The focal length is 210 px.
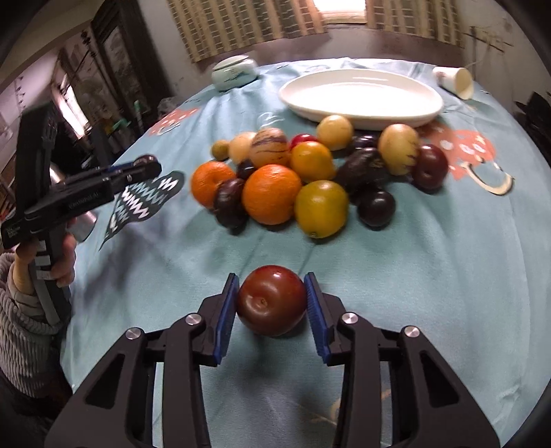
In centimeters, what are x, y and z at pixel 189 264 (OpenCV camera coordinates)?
(-7.1, 3.3, 16.8)

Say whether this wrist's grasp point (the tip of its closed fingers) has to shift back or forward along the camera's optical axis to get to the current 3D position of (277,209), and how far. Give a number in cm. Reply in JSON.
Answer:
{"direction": "forward", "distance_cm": 2.2}

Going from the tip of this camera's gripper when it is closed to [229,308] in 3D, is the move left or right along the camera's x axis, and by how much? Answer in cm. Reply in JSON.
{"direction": "left", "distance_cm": 2.1}

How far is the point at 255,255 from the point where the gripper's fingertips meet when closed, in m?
0.036

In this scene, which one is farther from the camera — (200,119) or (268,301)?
(200,119)

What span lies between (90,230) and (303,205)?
0.363m

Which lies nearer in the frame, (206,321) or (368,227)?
(206,321)

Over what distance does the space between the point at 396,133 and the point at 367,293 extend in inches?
4.89

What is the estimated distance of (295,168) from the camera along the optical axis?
17.2 cm

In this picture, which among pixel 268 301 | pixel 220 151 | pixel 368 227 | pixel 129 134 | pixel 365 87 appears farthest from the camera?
pixel 129 134

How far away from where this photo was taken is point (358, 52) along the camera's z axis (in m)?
0.732

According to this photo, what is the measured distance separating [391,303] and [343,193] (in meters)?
0.080

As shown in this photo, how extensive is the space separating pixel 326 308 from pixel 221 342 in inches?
1.80

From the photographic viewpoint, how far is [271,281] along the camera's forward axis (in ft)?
0.335

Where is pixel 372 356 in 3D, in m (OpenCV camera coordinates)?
(0.033, 0.043, 0.054)

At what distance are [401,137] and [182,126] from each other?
418 millimetres

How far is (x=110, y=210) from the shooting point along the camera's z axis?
0.279 meters

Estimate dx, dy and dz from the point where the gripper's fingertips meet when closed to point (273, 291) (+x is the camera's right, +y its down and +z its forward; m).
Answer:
(-0.001, -0.005, -0.030)

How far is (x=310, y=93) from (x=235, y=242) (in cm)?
30.3

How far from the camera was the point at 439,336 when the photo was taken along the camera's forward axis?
0.276 ft

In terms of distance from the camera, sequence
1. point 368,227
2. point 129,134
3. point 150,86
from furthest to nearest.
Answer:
point 129,134, point 150,86, point 368,227

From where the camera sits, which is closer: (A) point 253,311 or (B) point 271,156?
(A) point 253,311

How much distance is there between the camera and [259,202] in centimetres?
15.1

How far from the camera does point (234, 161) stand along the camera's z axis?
23.1 cm

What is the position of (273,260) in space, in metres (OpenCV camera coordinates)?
(0.001, 0.026, 0.153)

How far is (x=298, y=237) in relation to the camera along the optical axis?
0.160 m

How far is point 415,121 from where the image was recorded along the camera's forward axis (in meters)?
0.173
